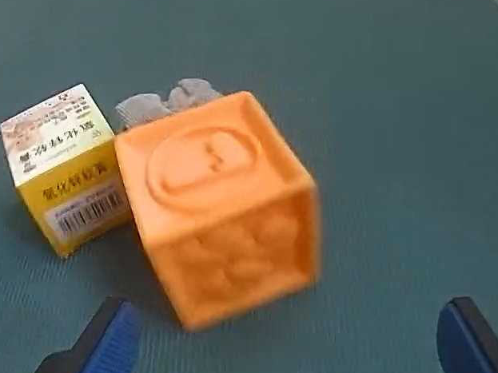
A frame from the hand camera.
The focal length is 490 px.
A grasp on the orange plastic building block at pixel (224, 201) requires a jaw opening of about 0.05 m.
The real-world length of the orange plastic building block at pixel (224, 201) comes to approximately 0.07 m.
